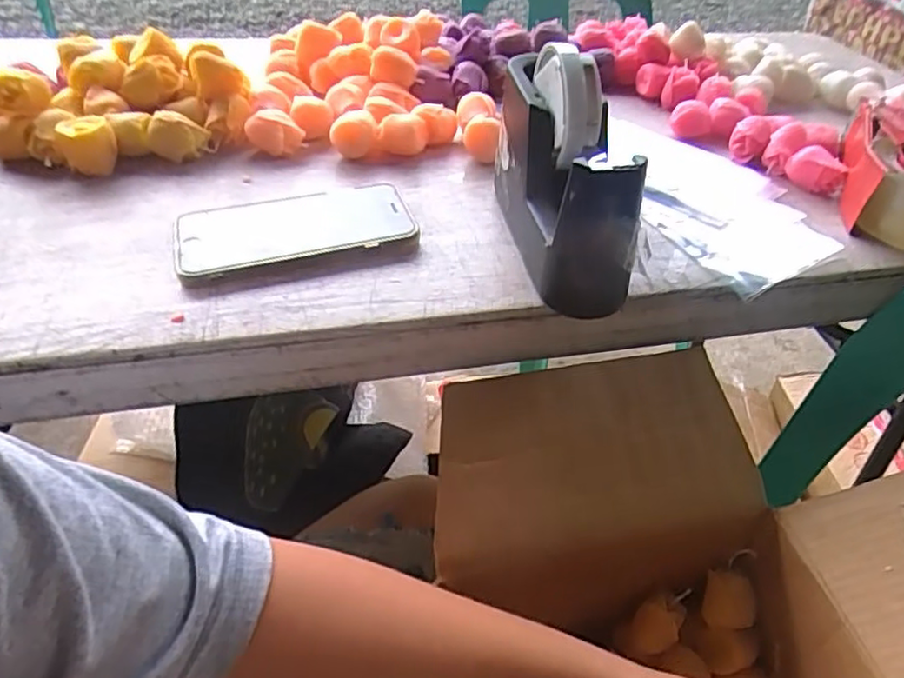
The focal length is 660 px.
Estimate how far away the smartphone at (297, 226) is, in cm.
46.3
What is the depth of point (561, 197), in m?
0.412
